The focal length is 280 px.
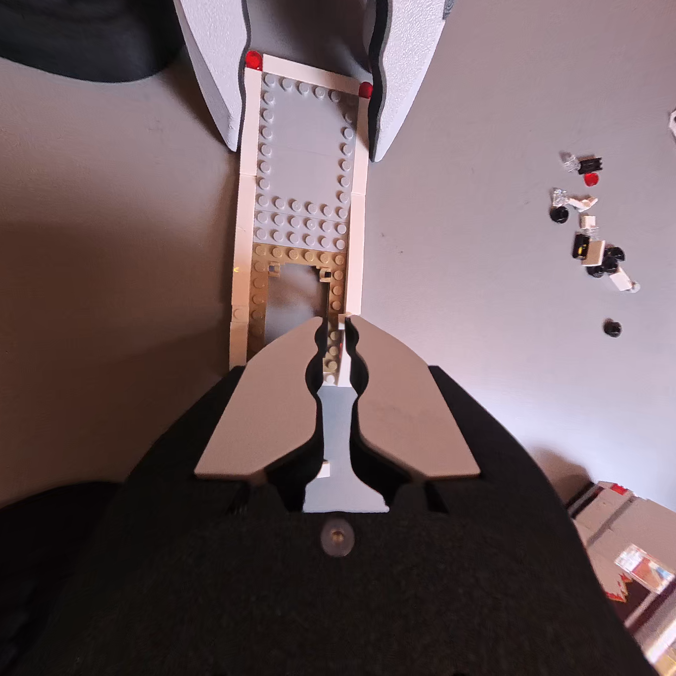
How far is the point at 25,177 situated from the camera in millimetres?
125

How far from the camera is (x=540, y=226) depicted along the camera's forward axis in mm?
184

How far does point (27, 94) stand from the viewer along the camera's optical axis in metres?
0.123

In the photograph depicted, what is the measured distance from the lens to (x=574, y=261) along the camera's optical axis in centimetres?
19.3

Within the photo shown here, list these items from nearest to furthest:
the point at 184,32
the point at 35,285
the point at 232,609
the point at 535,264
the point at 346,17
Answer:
the point at 232,609, the point at 184,32, the point at 35,285, the point at 346,17, the point at 535,264

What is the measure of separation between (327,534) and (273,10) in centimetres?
22.0

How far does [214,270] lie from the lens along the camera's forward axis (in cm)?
14.5

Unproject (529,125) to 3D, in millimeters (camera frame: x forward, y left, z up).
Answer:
(177, -119, 133)

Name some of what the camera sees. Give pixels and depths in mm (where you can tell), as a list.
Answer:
- white edge strip (345, 362)
- brick plate assembly (305, 175): 145 mm

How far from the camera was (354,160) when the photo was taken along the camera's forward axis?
15.1 cm

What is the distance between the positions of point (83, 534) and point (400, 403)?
153 millimetres

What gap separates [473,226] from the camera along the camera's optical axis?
0.572ft

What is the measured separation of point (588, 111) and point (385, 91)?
0.160 meters

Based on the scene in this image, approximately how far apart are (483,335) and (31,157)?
0.247 m

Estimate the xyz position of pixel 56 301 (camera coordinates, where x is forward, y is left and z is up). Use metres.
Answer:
(0.131, 0.130, 0.017)

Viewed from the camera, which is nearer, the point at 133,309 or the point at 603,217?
the point at 133,309

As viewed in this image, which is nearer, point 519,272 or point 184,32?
point 184,32

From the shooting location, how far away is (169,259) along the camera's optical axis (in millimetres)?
140
